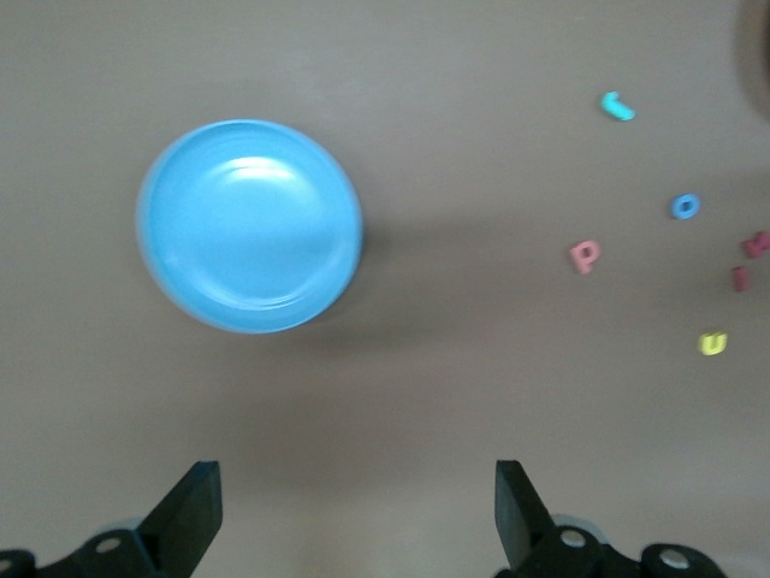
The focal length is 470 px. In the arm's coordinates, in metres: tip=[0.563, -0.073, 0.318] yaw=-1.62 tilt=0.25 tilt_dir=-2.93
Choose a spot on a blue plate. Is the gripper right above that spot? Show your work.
Blue plate: pixel (248, 225)
Where the gripper would land: (357, 260)
Gap right in the image ~ -0.103 m
Gap up in the image ~ 0.033 m
Image right, in the arm's axes = (cos(yaw), sin(yaw)) = (cos(-1.62), sin(-1.62)) = (-0.049, -0.999)
Image up, in the arm's axes = (-sin(yaw), cos(yaw)) = (0.999, -0.049)
Move = gap right * image right + gap up * image up = -0.103 * (-0.049, -0.999) + 0.033 * (0.999, -0.049) = (0.038, 0.101) m
Target = tip + move = (0.563, -0.073) + (0.038, 0.101) = (0.601, 0.028) m
Length of the move = sqrt(0.038**2 + 0.101**2) = 0.108 m
Lined up (within 0.02 m)? 0.108 >= 0.02, so no
